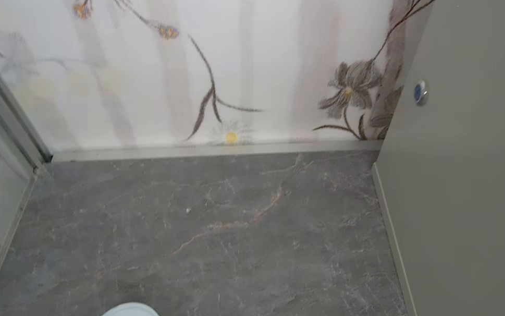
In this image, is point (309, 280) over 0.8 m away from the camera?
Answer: No
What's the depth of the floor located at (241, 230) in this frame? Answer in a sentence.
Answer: Looking through the camera, the floor located at (241, 230) is about 0.47 m away.
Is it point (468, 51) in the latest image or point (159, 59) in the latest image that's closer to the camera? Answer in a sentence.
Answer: Checking point (468, 51) in the latest image against point (159, 59) in the latest image, the one with less depth is point (468, 51) in the latest image.
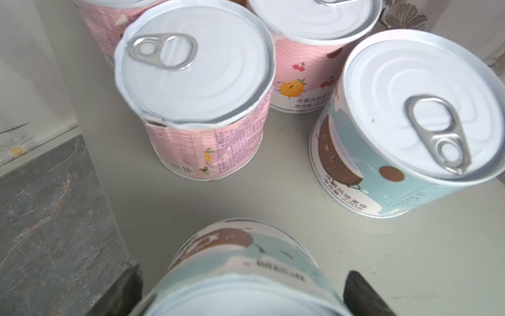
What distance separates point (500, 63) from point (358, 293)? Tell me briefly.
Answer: The Euclidean distance from point (500, 63) to point (358, 293) measures 0.71 m.
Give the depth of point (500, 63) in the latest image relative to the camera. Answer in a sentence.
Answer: Along the camera's viewing axis, point (500, 63) in the latest image is 0.56 m out.
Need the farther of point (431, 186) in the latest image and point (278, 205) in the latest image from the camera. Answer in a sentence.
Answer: Between point (431, 186) in the latest image and point (278, 205) in the latest image, the one lying at greater depth is point (278, 205) in the latest image.
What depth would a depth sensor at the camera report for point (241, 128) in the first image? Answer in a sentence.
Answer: The depth of point (241, 128) in the first image is 0.58 m.
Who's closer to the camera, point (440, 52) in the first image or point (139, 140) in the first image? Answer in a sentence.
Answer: Looking at point (440, 52) in the first image and point (139, 140) in the first image, what sits nearer the lens is point (440, 52) in the first image.
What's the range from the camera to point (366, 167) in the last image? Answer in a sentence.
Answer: The depth of point (366, 167) in the last image is 0.12 m.
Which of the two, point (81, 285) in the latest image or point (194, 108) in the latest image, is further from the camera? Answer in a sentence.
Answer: Comparing how far point (81, 285) in the latest image and point (194, 108) in the latest image are from the camera, the farther is point (81, 285) in the latest image.
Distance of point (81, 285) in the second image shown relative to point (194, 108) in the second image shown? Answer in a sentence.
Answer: From point (194, 108) in the second image shown to point (81, 285) in the second image shown it is 0.47 m.
